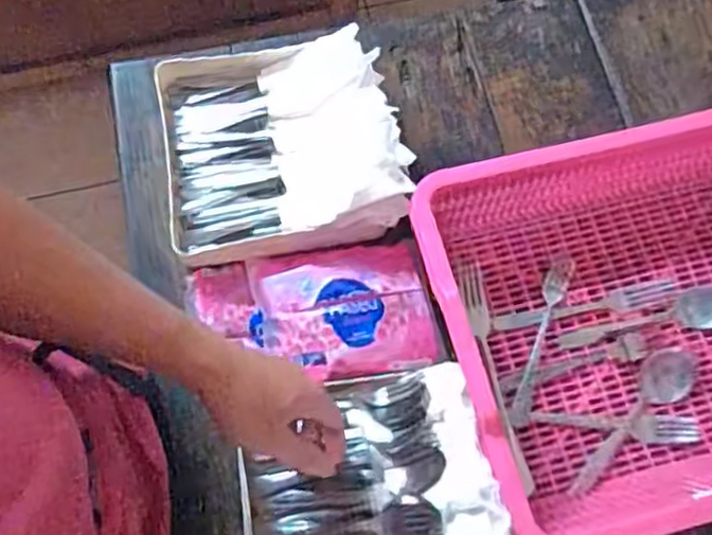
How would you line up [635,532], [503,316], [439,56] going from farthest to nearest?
1. [439,56]
2. [503,316]
3. [635,532]

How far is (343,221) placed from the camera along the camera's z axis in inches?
27.37

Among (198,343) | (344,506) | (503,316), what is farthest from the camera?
(503,316)

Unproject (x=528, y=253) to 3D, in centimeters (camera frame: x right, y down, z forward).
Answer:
(16.4, -1.9, 74.3)

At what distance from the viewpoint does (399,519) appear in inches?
25.51

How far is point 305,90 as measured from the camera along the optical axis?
0.73m

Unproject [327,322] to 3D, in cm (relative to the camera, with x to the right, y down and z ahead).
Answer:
(-2.8, 4.4, 67.5)

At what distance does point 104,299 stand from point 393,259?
0.33 meters

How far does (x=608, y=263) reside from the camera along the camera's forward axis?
753 mm

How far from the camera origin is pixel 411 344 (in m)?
0.70

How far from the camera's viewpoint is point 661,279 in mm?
757

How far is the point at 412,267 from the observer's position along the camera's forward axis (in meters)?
0.72

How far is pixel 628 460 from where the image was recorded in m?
0.71

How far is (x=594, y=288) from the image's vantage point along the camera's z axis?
29.26 inches

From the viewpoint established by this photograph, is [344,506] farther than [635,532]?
Yes

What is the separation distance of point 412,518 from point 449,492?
0.04 meters

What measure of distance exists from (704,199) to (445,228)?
0.26 meters

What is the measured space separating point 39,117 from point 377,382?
1.06 m

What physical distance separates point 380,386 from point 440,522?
0.11m

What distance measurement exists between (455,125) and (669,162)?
0.21m

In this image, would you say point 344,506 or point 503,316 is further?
point 503,316

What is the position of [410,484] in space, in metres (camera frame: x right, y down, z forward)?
(0.040, 0.170, 0.647)
